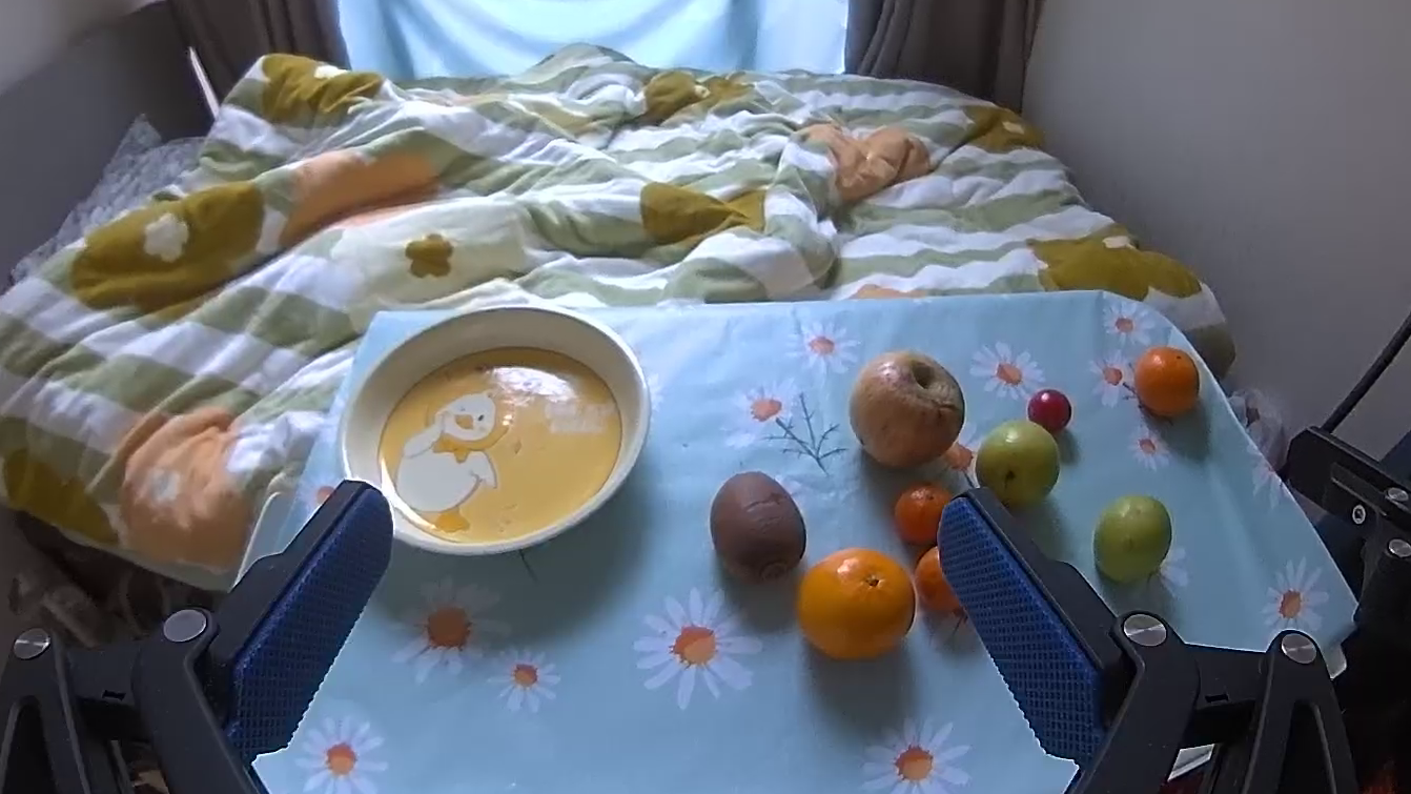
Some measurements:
Question: Would the kiwi at (758, 528) turn out too wide for fingers spreading to 7 centimetres?
Answer: no

Question: The brownish apple at (905, 393) is the destination. Which way should the bowl at (497, 430) be pushed: left or right?
Answer: right

Question: Relative to the daisy cloth at (590, 670), is the kiwi at (758, 528) up or down in the image?
Answer: up

Question: Taking the kiwi at (758, 528) as the fixed target, in which direction, right or left, must the bowl at (497, 430) travel within the frame?
Answer: right

Question: Relative to the kiwi at (758, 528), is the brownish apple at (905, 393) up or down in the image?
Answer: up

Question: Ignoring horizontal offset, is the daisy cloth at (590, 670) down or up from the bowl at (497, 430) in the frame?
Answer: down

Question: For the daisy cloth at (590, 670) to end up at the brownish apple at (905, 393), does it shift right or left?
Answer: right

